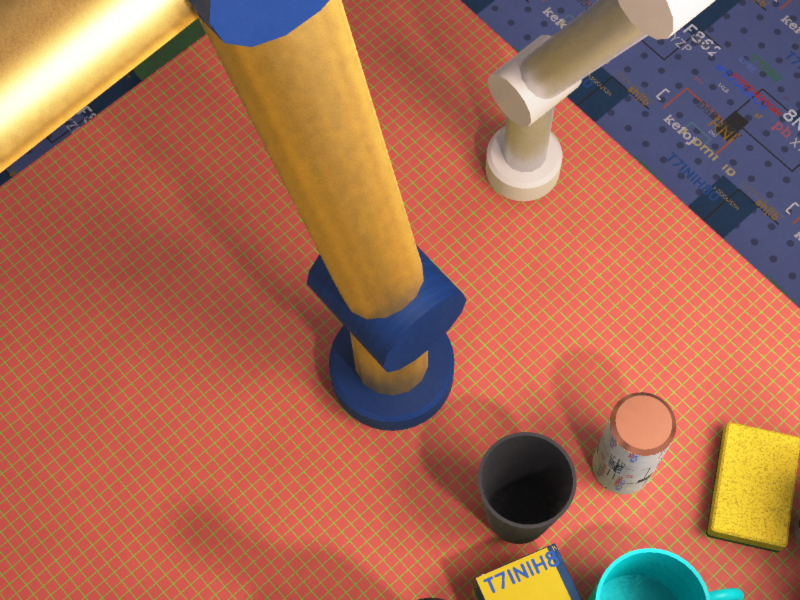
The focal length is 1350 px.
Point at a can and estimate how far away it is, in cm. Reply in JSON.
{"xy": [633, 442], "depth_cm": 107.2}
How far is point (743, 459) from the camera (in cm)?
117.6
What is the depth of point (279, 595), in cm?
116.5
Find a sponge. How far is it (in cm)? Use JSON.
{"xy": [753, 487], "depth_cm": 116.6}
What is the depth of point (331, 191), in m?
0.775
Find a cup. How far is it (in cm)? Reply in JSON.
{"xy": [525, 485], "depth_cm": 119.3}
